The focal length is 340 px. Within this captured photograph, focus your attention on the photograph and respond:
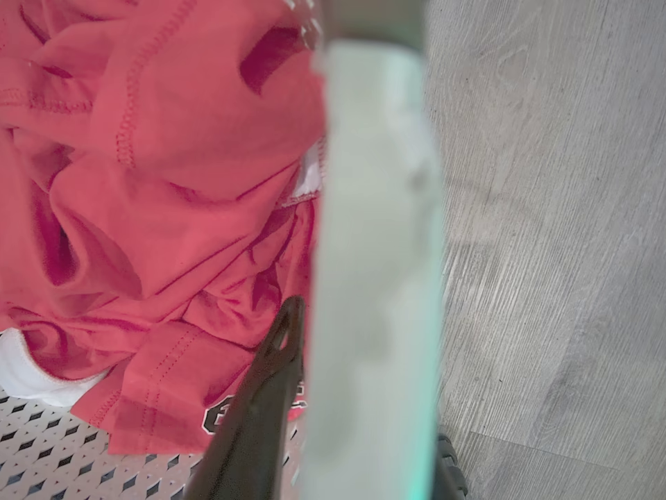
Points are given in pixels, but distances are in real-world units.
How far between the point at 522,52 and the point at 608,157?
142 millimetres

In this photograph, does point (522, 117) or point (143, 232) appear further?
point (522, 117)

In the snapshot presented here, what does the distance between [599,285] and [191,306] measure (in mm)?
419

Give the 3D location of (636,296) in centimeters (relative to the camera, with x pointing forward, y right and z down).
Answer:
(37.4, 32.9, 5.1)

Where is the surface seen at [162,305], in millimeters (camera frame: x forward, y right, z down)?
(146, -75, 24)

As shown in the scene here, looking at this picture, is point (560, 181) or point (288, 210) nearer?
point (288, 210)

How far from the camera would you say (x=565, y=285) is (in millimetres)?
380

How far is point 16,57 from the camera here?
11.6cm

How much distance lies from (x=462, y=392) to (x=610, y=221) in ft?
0.80

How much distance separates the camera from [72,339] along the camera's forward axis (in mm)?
156

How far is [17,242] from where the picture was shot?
127 mm

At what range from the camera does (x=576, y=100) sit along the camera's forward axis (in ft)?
1.16

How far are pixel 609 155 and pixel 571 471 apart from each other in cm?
36.5

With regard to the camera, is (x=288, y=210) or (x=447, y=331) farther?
(x=447, y=331)

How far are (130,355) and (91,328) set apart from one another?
23 millimetres

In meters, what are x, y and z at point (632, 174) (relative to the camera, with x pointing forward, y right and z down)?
(0.357, 0.311, -0.078)

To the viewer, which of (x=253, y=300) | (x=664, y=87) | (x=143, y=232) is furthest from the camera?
(x=664, y=87)

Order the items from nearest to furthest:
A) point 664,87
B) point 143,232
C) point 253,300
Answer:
point 143,232 < point 253,300 < point 664,87

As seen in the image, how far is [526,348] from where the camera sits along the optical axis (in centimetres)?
39.5

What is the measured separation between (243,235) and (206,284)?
31mm

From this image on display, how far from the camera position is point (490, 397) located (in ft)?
1.33

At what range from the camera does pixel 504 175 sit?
370mm

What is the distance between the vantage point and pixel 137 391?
146 millimetres
